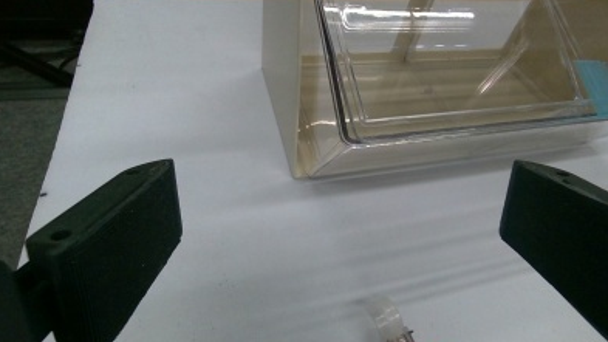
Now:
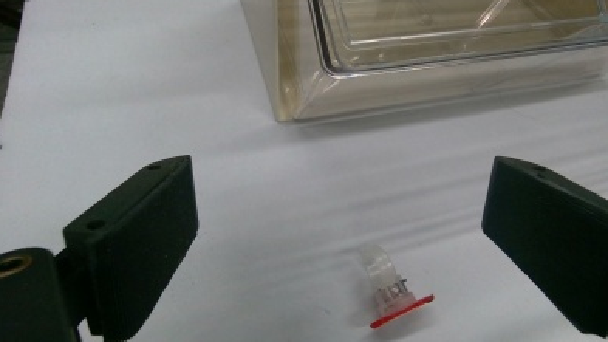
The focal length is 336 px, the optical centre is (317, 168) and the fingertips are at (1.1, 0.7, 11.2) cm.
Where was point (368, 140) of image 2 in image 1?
[377, 197]
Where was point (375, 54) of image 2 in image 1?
[385, 128]
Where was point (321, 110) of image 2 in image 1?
[334, 169]
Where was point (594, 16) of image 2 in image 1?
[570, 100]
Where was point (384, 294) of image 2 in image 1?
out of view
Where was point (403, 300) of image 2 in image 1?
out of view
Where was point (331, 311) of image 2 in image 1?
out of view
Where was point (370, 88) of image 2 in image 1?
[380, 153]
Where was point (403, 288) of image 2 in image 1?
[410, 339]
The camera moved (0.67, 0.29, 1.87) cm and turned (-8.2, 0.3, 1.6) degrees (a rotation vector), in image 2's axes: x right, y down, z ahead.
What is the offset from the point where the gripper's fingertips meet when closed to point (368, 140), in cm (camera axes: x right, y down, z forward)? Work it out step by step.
In image 1: (377, 197)
Lens distortion: small
Without the rotation = (377, 197) rotated by (8.2, -0.3, -1.6) degrees = (375, 147)
Disparity in x = 375 - 368 = 7 px, too small to triangulate
Depth by eye: about 20.3 cm
Right of the camera = (x - centre x) * depth / focal length = (368 - 317) * 20.3 / 336 = 3.1 cm
Down from the camera = (y - centre y) * depth / focal length = (140 - 168) * 20.3 / 336 = -1.7 cm
Offset = (right, down, depth) - fingertips = (3.1, -1.7, 20.3) - (1.1, 0.7, 11.2) = (2.0, -2.4, 9.1) cm
Is that point where the fingertips would close? no
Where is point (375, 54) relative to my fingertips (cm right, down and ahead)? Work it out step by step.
In image 1: (385, 128)
Lens distortion: small
Without the rotation = (385, 128) rotated by (8.2, -0.3, -1.6) degrees = (383, 76)
Disparity in y = 76 - 54 = 22 px
Pixels from centre = 76 - 168 = -92 px
Depth = (focal length * move down - pixels from centre * move ahead) / disparity = (336 * 0.29 - (-92) * 1.87) / 22 = (97.44 - (-172.04)) / 22 = 269.48 / 22 = 12.2 cm
Right of the camera = (x - centre x) * depth / focal length = (375 - 317) * 12.2 / 336 = 2.1 cm
Down from the camera = (y - centre y) * depth / focal length = (54 - 168) * 12.2 / 336 = -4.1 cm
Offset = (right, down, depth) - fingertips = (2.1, -4.1, 12.2) - (1.1, 0.7, 11.2) = (1.0, -4.8, 1.0) cm
Is that point where the fingertips would close? no
